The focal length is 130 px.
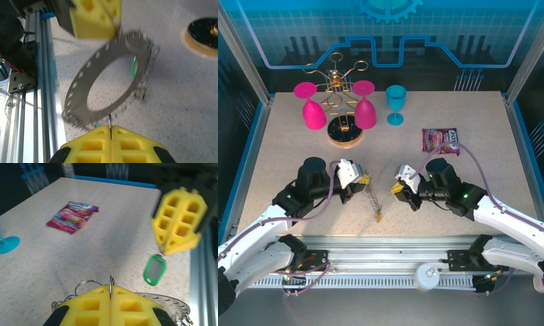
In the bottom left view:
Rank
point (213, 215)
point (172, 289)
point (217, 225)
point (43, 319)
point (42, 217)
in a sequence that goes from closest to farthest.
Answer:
point (213, 215), point (43, 319), point (172, 289), point (217, 225), point (42, 217)

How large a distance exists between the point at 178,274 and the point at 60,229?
37.5cm

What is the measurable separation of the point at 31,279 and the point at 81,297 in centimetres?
31.9

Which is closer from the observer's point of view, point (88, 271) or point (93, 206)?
point (88, 271)

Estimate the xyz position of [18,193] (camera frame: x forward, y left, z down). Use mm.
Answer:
(582, 402, -224)

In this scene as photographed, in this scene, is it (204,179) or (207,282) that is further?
(207,282)

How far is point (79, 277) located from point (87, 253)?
0.078m

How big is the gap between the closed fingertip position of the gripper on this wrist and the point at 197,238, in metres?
0.093

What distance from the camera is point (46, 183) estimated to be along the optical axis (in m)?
0.697

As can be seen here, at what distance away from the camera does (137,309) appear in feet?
0.229

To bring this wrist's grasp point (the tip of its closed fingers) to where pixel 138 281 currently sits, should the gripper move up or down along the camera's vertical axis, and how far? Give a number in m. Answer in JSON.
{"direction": "down", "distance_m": 0.052}

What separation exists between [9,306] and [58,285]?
109 mm

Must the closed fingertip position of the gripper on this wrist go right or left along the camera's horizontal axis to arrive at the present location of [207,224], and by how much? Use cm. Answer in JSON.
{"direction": "right", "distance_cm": 8.6}

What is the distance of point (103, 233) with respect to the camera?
0.427 meters

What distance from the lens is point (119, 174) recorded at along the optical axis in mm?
705

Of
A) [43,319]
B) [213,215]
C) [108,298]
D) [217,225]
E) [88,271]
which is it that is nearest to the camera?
[108,298]

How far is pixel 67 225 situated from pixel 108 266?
8.06 inches

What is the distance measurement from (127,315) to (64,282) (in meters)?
0.291

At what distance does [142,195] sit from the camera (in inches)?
22.99

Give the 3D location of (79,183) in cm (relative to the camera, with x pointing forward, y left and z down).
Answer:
(70.8, 15.6, -32.9)

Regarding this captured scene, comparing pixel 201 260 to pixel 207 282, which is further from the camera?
pixel 201 260

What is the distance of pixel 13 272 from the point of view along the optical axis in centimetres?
34.7

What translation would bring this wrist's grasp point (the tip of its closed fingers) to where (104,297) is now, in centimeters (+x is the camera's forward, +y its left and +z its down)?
(-2.1, 0.4, -0.5)

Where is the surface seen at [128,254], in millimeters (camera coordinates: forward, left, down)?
(365, -53, 29)

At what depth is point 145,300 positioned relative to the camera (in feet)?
0.230

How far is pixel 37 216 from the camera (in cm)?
51.7

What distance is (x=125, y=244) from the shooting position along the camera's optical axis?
39.1cm
